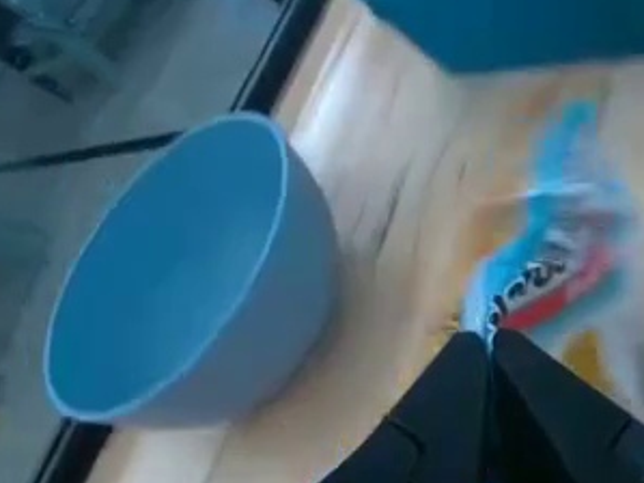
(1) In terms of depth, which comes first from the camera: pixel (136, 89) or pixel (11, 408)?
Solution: Of pixel (136, 89) and pixel (11, 408), nearest the camera position is pixel (11, 408).
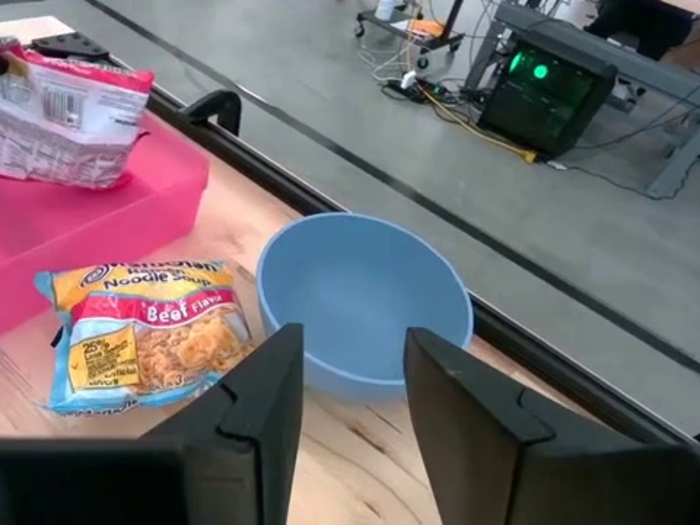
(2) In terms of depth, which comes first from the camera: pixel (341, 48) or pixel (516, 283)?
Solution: Of pixel (341, 48) and pixel (516, 283), nearest the camera position is pixel (516, 283).
